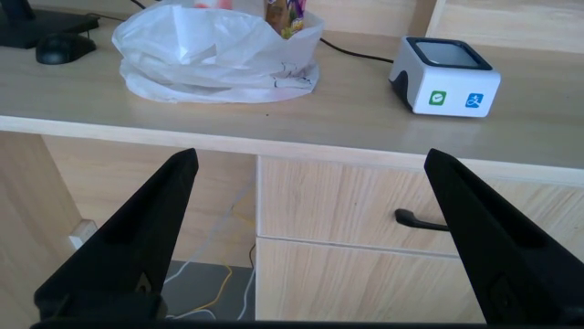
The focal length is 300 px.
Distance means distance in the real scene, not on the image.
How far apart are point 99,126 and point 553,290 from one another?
35.1cm

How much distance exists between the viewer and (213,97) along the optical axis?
0.332 metres

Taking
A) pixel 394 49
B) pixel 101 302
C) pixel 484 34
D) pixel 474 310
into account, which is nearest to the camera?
pixel 101 302

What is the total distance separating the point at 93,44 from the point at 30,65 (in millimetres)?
98

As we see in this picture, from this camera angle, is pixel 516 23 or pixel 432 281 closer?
pixel 432 281

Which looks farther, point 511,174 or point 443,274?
point 443,274

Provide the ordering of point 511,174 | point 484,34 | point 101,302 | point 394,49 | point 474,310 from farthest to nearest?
point 484,34
point 394,49
point 474,310
point 511,174
point 101,302

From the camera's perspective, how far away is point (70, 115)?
30.9 centimetres

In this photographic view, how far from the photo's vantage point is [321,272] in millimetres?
433

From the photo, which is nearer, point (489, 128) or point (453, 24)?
point (489, 128)

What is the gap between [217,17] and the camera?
0.254 meters

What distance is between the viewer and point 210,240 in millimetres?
1155

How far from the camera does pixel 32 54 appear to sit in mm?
448

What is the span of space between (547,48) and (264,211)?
2.605 ft

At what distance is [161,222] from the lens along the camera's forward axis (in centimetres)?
9.3

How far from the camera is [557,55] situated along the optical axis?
0.672 metres

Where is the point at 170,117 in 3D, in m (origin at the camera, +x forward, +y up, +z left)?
(0.318, 0.059, 0.133)

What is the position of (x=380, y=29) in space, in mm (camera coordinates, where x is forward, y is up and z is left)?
(689, 332, -201)

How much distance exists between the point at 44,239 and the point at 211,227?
0.534 m

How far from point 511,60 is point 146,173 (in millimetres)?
1027

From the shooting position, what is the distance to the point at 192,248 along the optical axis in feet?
3.929

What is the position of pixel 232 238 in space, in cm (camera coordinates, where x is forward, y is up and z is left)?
(112.7, -24.7, 23.2)

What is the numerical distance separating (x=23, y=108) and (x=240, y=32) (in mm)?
252
